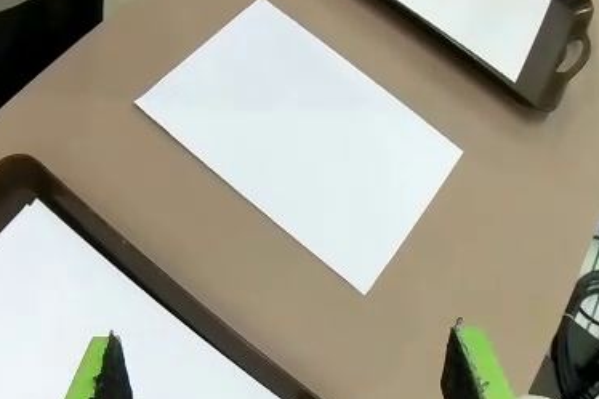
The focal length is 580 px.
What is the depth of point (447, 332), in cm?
53.4
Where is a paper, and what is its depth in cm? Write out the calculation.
Position in the image: (284, 120)
Opposite edges: (199, 50), (413, 223)
Apparent size = √((413 − 199)² + (223 − 50)²) = 275 px
Actual size ≈ 29.3 cm
Distance from the camera = focal length × actual size ÷ apparent size = 580 × 29.3 ÷ 275 = 61.8 cm
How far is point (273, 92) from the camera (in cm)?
61.1
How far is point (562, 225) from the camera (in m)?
0.616
